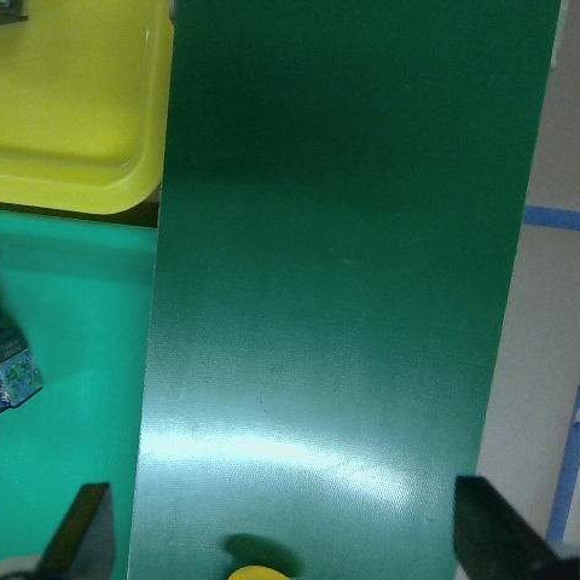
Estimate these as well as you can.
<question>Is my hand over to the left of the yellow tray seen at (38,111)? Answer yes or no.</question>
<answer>no</answer>
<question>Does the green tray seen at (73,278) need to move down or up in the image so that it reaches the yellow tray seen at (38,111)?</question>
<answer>up</answer>
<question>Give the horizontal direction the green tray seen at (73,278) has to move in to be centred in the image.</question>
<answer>right</answer>
